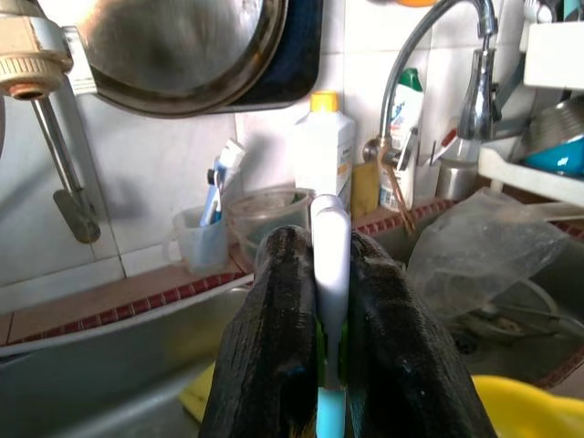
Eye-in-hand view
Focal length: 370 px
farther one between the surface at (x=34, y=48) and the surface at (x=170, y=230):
The surface at (x=170, y=230)
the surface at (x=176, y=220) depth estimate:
50.2 centimeters
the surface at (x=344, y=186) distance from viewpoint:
54.7 centimeters
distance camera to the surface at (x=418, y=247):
63.4 centimeters
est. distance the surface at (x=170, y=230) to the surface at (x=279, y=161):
19.6 centimeters
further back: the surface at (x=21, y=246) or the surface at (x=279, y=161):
The surface at (x=279, y=161)
